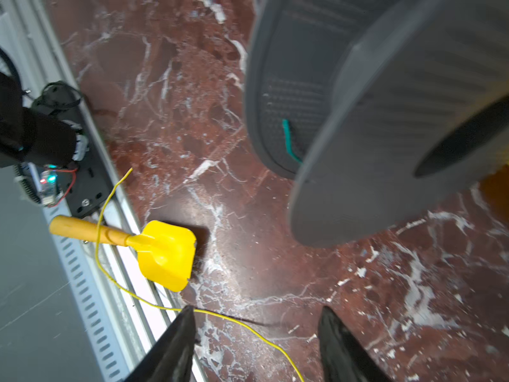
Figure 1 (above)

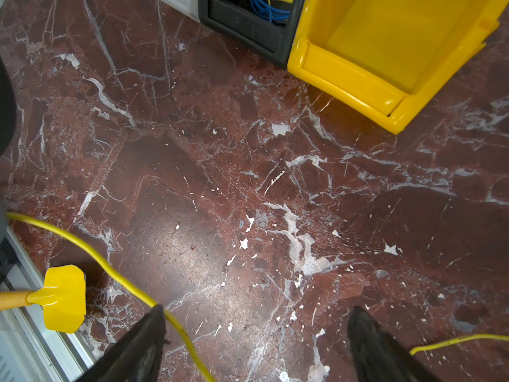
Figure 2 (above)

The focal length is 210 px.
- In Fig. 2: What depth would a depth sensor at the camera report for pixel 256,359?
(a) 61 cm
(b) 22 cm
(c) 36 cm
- (b) 22 cm
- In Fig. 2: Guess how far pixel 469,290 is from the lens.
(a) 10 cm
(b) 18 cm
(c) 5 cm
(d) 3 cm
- (b) 18 cm
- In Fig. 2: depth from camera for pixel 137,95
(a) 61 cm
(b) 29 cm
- (b) 29 cm
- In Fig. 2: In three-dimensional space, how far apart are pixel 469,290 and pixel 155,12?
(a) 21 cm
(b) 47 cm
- (b) 47 cm
